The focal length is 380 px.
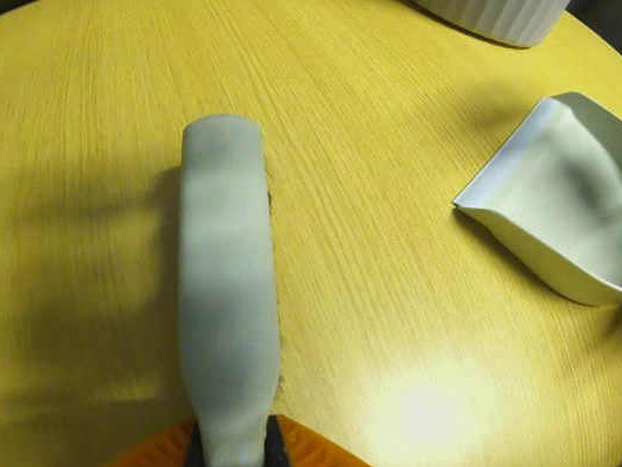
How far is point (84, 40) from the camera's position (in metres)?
0.235

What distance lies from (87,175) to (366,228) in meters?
0.157

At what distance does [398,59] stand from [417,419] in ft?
0.888

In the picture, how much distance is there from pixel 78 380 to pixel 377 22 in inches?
14.53

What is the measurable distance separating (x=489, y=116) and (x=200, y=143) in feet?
0.717

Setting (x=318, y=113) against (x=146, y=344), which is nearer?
(x=146, y=344)

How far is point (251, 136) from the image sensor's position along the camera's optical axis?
145 millimetres

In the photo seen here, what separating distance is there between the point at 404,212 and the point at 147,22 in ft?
0.867

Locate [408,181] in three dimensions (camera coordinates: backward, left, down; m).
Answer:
(-0.206, -0.055, -0.033)

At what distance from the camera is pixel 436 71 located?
262 mm

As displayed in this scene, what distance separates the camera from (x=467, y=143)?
229 mm

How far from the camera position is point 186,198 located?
0.127 metres

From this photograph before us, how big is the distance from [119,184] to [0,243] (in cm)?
8.3

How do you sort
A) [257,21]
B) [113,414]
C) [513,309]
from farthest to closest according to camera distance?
[257,21], [513,309], [113,414]

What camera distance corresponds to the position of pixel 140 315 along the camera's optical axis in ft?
0.519

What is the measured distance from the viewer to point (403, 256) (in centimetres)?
18.7

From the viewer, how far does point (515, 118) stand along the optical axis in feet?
0.831

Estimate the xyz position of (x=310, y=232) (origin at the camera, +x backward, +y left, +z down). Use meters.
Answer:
(-0.188, 0.000, 0.000)

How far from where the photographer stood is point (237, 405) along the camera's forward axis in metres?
0.100

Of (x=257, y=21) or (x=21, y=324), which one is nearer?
(x=21, y=324)

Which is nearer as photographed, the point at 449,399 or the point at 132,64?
the point at 449,399

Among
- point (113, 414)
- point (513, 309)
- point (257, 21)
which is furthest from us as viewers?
point (257, 21)

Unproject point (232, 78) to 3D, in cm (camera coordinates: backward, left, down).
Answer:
(-22.5, 4.6, -11.6)
